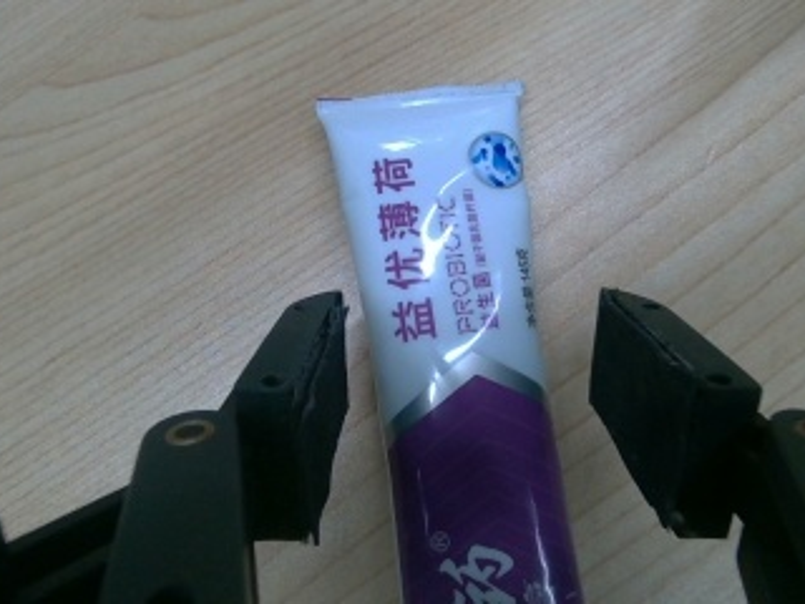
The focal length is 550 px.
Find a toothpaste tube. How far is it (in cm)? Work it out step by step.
Pixel: (423, 144)
Opposite edges: (373, 359), (538, 339)
Span in pixels = sqrt((538 - 373)^2 + (359 - 339)^2) = 166 px
Actual span: about 3.2 cm
Distance from the camera = focal length * actual span / span in pixels = 550 * 3.2 / 166 = 10.6 cm
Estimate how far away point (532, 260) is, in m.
0.113
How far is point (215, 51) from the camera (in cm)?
13.4
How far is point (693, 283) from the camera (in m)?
0.122
